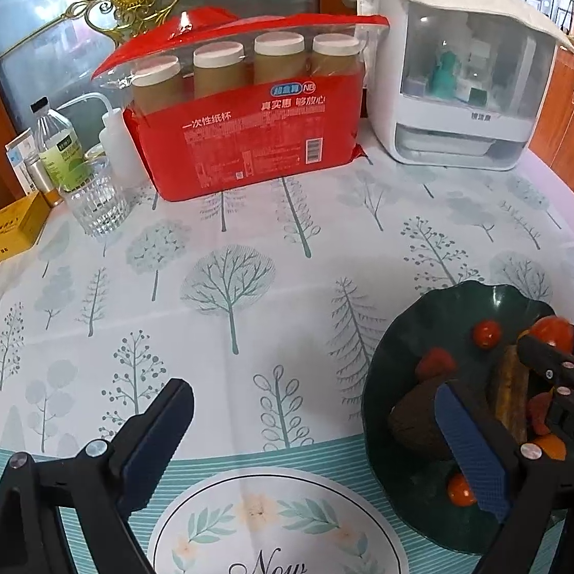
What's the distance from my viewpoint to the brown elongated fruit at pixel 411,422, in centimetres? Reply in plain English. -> In this image, the depth of the brown elongated fruit at pixel 411,422 is roughly 18.8 cm.
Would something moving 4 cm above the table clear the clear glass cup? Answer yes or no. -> No
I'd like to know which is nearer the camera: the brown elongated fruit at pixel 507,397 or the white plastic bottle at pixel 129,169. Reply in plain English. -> Of the brown elongated fruit at pixel 507,397 and the white plastic bottle at pixel 129,169, the shallower in depth is the brown elongated fruit.
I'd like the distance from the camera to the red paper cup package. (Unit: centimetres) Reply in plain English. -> The red paper cup package has a depth from the camera of 27.4 cm.
